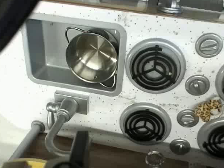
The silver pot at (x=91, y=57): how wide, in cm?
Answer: Probably around 13.2 cm.
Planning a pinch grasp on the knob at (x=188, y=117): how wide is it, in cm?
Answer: Around 5.4 cm, I'd say.
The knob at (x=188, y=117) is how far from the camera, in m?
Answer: Somewhere near 0.660 m.
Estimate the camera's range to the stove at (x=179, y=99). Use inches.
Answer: The stove at (x=179, y=99) sits about 25.1 in away.
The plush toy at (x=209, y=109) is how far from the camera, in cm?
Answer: About 61.4 cm.
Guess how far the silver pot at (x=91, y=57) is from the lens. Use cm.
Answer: The depth is 63.9 cm.
